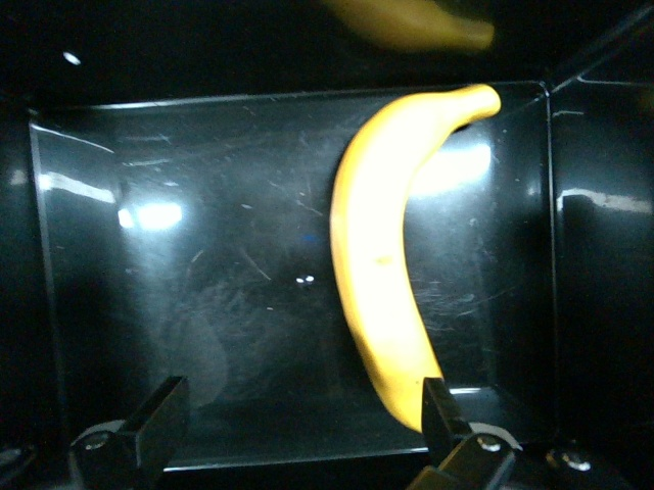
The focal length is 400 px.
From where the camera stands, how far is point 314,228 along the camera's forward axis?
0.760 ft

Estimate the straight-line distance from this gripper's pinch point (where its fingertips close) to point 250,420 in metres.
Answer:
0.089

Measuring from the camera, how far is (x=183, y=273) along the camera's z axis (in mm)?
231

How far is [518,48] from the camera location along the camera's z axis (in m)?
0.194

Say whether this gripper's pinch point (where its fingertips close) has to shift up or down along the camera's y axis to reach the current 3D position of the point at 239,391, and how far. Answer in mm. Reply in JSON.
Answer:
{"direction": "down", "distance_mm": 22}

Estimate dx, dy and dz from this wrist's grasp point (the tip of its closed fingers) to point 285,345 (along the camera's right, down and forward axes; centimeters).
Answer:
(-1.6, -0.5, 7.0)

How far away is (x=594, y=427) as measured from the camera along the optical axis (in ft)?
0.712

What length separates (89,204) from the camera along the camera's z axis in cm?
22.7

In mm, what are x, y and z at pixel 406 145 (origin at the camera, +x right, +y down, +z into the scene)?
(37, -51, 195)

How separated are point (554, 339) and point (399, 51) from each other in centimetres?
18.9

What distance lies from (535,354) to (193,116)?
0.248 metres

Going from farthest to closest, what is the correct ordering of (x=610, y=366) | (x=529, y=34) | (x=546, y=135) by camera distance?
(x=546, y=135), (x=610, y=366), (x=529, y=34)

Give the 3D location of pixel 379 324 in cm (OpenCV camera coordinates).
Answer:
(2.4, 3.7, 19.6)

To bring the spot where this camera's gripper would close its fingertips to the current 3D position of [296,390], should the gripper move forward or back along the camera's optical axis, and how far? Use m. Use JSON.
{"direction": "forward", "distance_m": 0.071}

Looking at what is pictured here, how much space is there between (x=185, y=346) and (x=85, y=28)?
6.48 inches

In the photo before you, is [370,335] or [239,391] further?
[239,391]

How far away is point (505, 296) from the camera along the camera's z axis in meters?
0.238

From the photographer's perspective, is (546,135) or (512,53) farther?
(546,135)

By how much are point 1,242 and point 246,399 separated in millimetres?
154

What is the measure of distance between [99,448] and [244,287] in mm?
134

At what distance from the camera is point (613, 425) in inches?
8.06

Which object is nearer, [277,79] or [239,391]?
[277,79]

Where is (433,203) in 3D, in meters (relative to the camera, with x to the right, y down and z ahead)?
(0.061, -0.027, 0.233)

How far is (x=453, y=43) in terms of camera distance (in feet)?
0.605

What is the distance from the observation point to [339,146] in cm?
22.9

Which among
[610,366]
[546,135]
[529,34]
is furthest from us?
[546,135]

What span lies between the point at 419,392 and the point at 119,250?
0.185 metres
